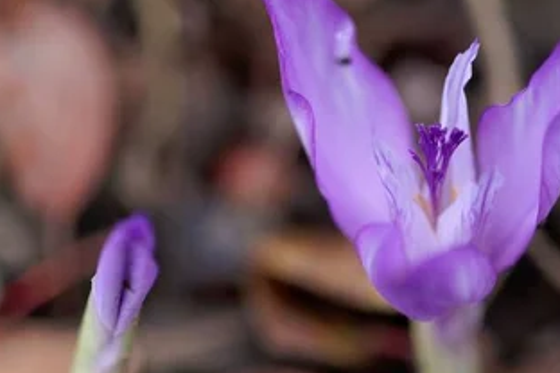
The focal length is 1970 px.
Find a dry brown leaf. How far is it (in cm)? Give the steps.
Position in the image: (47, 101)
Edges: (26, 6), (72, 216)
Apparent size = sqrt((72 - 26)**2 + (216 - 6)**2) = 215 px
Actual size ~ 3.2 cm
Distance = focal length * actual size / apparent size = 1970 * 3.2 / 215 = 29.3 cm
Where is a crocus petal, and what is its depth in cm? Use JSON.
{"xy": [332, 92], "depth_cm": 22.9}
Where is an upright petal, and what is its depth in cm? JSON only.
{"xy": [544, 133], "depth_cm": 21.8}
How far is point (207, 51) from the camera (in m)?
0.306
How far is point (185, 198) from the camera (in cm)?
29.4
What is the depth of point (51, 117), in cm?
29.0
